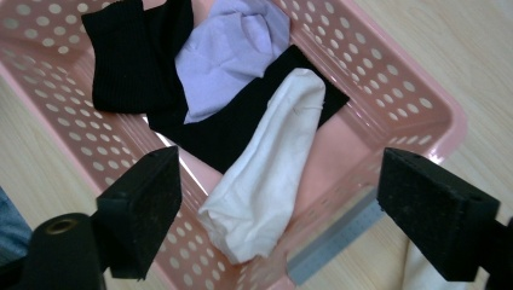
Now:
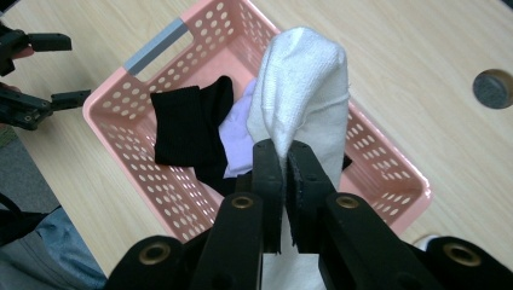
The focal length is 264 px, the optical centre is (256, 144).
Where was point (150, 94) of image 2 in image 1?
[81, 17]
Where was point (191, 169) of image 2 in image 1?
[144, 117]
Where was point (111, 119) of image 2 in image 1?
[26, 47]
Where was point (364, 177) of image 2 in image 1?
[365, 119]
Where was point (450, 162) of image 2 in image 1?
[480, 97]
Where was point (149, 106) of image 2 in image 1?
[85, 37]
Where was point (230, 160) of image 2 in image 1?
[190, 101]
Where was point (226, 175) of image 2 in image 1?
[187, 121]
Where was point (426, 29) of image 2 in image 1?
out of view
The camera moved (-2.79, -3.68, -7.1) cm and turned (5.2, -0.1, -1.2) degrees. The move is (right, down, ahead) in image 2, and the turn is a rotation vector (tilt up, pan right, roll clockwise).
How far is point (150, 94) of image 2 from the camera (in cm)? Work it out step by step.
Match in image 1: (81, 17)
Lens distortion: small
Without the rotation = (81, 17) rotated by (-5.2, 0.1, 1.2) degrees = (91, 42)
Disparity in x = 91 - 150 = -59 px
Pixels from centre = 91 - 256 = -165 px
Depth = (focal length × move right - pixels from centre × move ahead) / disparity = (264 × (-2.79) - (-165) × (-7.1)) / (-59) = (-736.56 - 1171.5) / (-59) = -1908.06 / (-59) = 32.3 cm
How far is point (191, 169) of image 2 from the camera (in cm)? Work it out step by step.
Match in image 1: (144, 117)
Lens distortion: small
Without the rotation = (144, 117) rotated by (-5.2, 0.1, 1.2) degrees = (145, 139)
Disparity in x = 145 - 191 = -46 px
Pixels from centre = 145 - 256 = -111 px
Depth = (focal length × move right - pixels from centre × move ahead) / disparity = (264 × (-2.79) - (-111) × (-7.1)) / (-46) = (-736.56 - 788.1) / (-46) = -1524.66 / (-46) = 33.1 cm
